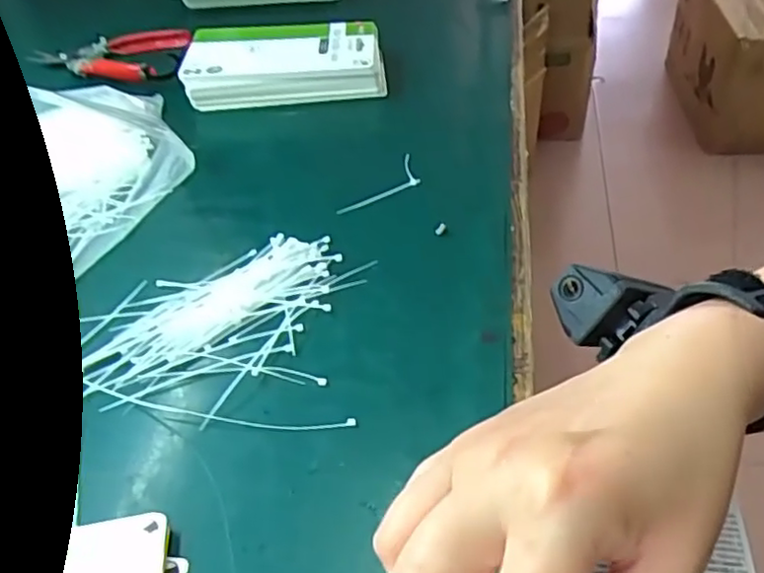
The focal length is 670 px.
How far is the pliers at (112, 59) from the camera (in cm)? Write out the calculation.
Opposite edges: (32, 60), (192, 37)
Real span across the line of sight ≈ 16.6 cm
Span in the image = sqrt((192 - 32)^2 + (60 - 37)^2) = 162 px
Distance from the camera = focal length * real span / span in the image = 670 * 16.6 / 162 = 68.7 cm
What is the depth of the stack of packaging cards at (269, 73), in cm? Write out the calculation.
Opposite edges: (177, 74), (382, 58)
Real span across the line of sight ≈ 20.1 cm
Span in the image = sqrt((382 - 177)^2 + (74 - 58)^2) = 206 px
Distance from the camera = focal length * real span / span in the image = 670 * 20.1 / 206 = 65.4 cm
